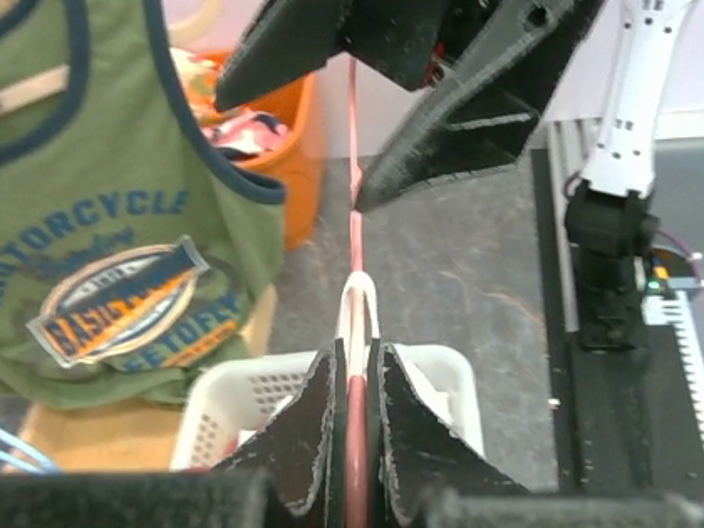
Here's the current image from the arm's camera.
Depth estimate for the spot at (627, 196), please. 24.7 inches
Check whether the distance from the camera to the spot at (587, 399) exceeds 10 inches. yes
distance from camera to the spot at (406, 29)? 10.5 inches
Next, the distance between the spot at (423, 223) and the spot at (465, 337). 7.7 inches
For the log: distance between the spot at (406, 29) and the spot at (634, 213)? 17.5 inches
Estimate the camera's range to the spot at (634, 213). 24.8 inches
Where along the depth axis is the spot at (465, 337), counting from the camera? 28.9 inches
